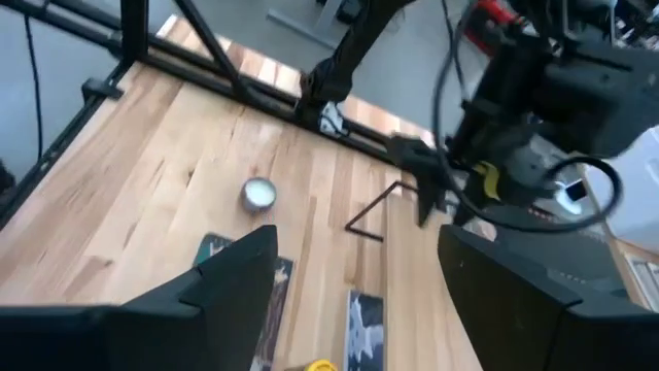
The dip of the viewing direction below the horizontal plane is 49 degrees.
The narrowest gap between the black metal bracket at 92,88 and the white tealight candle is 27.2 cm.
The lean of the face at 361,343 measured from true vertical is 87 degrees.
